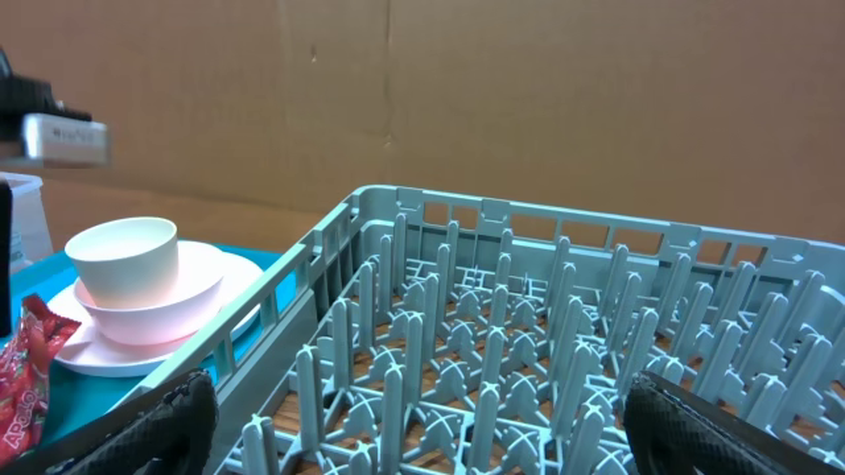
In the picture, is moving to the white cup located at (122, 252) from the centre a move away from or towards the right edge?
Away from
To bring the white bowl located at (160, 323) to the middle of the view, should the viewport pan left or right?
Left
If the white cup located at (122, 252) gets towed away from the middle of the image, which side goes first, right or left?
Left
In the unaltered camera image, is the red wrapper located at (45, 329) to the right or left of the gripper?
Left
